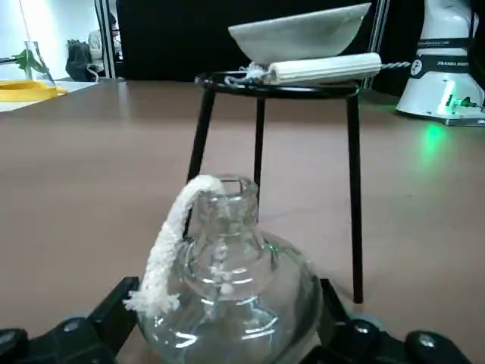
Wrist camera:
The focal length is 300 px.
### Which sideways error, left or right from the camera's view, does the clay triangle at (325, 67) have when the gripper is the reference?
Right

### If the photo were rotated 90 degrees clockwise, which would be further left: the white crucible at (299, 34) or the black tripod at (355, 189)?
The black tripod

